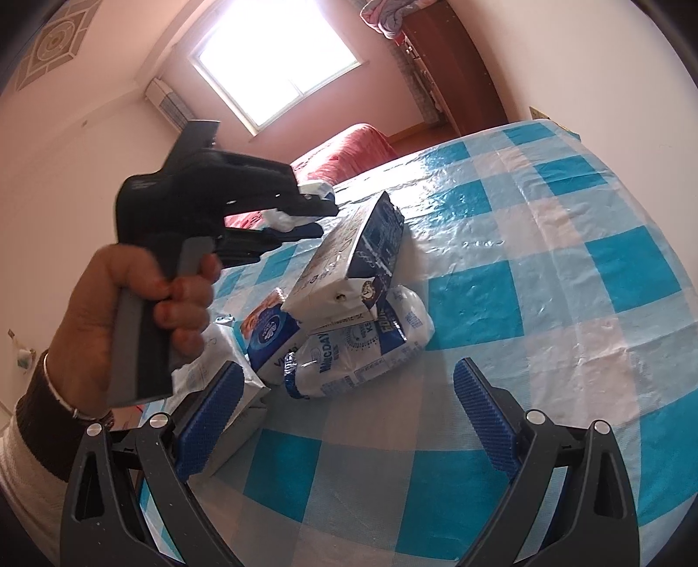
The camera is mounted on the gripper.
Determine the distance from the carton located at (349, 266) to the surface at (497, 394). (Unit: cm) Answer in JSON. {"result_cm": 9.4}
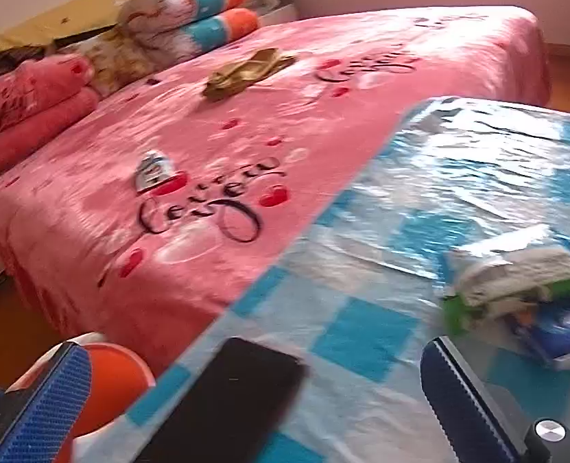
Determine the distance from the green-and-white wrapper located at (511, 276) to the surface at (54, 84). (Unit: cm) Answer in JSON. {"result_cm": 175.4}
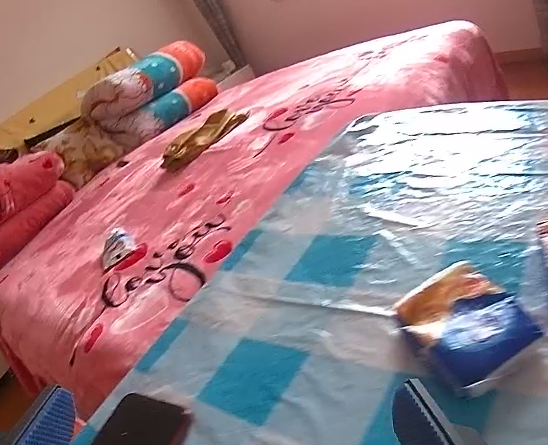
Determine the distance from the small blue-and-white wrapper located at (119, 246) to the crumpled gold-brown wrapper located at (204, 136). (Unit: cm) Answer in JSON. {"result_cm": 55.6}
